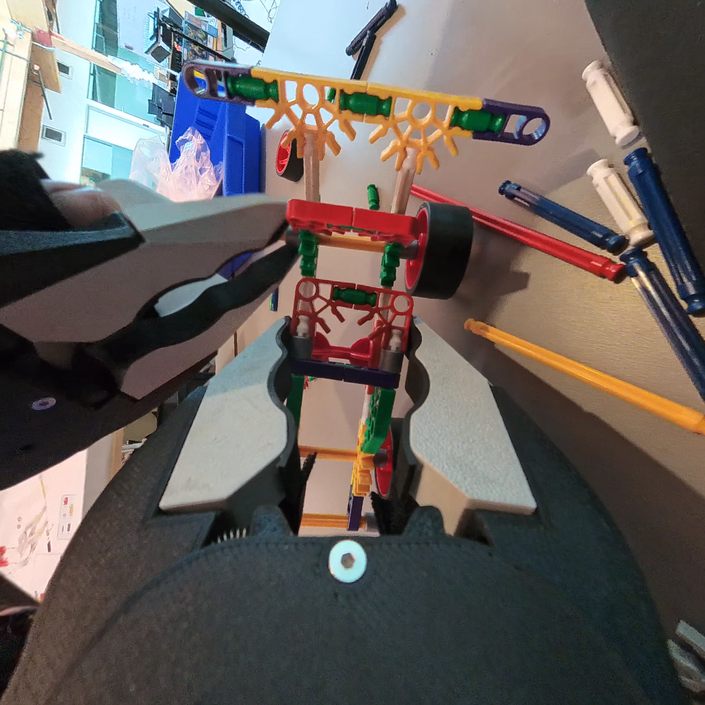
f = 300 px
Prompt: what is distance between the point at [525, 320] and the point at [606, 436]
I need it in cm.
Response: Around 5.1 cm

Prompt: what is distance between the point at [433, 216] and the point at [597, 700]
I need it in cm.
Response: Around 13.3 cm

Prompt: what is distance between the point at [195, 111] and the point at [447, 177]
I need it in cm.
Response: Around 45.0 cm

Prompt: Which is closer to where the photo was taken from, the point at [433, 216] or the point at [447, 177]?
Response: The point at [433, 216]

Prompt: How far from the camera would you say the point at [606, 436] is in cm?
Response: Around 10.6 cm

